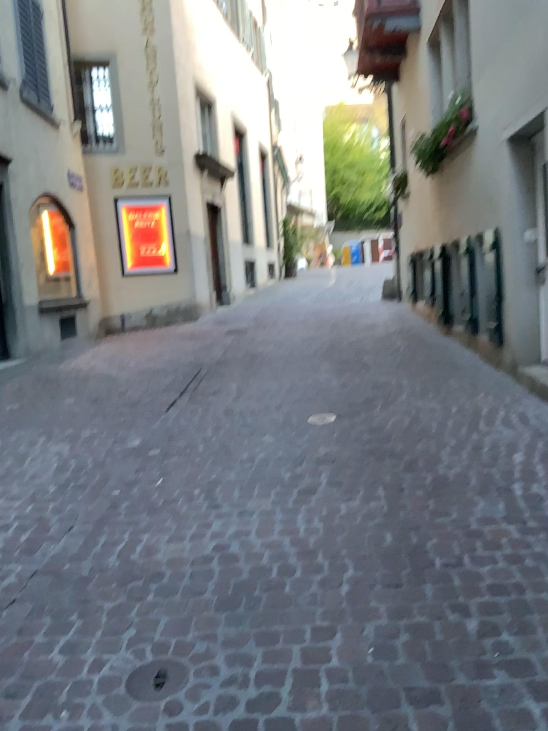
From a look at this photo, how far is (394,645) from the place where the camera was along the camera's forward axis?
1966 mm

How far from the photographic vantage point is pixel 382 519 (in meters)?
2.82

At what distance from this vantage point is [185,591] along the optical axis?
2396 millimetres

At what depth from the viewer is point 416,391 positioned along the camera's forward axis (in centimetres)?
466

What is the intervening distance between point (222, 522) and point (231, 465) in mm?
756

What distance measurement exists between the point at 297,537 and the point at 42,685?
1194 millimetres

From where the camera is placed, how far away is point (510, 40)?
175 inches

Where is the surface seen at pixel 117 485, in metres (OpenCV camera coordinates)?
(-0.88, 0.72, 3.45)

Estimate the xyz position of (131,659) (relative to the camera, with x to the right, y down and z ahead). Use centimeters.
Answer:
(-47, 100, 202)

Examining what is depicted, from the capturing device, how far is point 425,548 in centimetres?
254

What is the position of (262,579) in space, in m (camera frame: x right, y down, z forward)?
(-0.04, 0.88, 2.43)

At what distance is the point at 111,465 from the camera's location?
373 centimetres

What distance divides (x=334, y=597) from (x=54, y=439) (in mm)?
2511

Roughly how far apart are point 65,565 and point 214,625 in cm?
85

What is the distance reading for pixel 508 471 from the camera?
3.19 m

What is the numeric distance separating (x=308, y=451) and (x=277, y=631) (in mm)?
1774

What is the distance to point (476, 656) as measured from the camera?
190 cm

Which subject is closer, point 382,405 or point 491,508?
point 491,508

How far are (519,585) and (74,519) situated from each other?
6.83 feet
